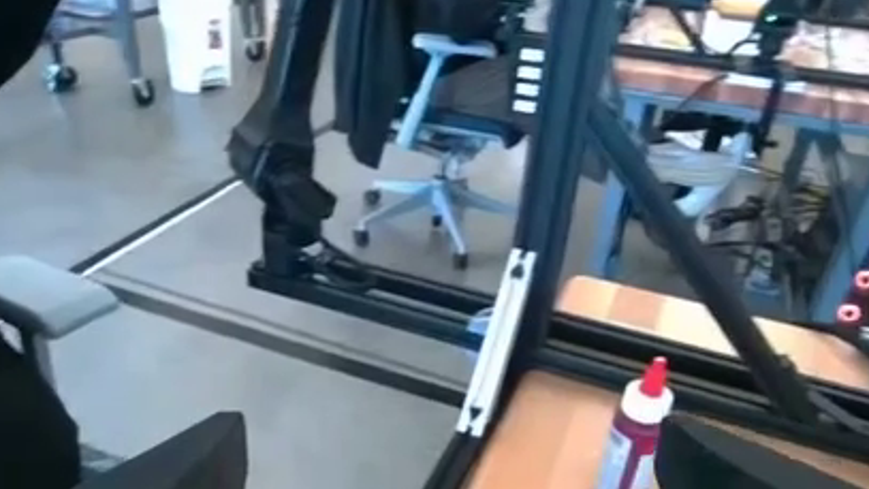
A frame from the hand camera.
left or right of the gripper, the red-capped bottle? right
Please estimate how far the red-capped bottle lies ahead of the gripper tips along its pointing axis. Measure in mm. 286
